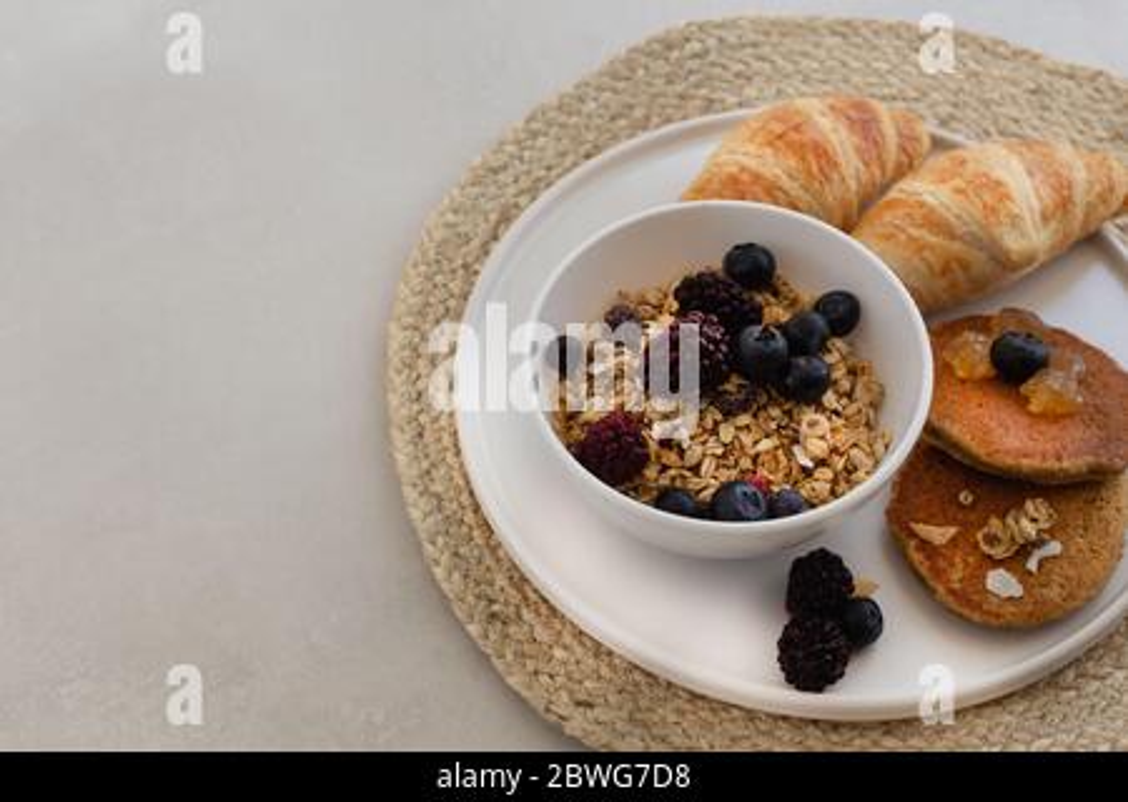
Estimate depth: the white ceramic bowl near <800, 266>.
Around 66.2 cm.
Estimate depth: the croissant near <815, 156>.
Around 68.0 cm.
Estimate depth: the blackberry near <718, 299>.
Around 64.2 cm.
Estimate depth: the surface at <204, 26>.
Around 82.1 cm.
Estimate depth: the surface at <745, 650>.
Around 62.3 cm.
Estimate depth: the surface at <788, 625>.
Around 61.7 cm.
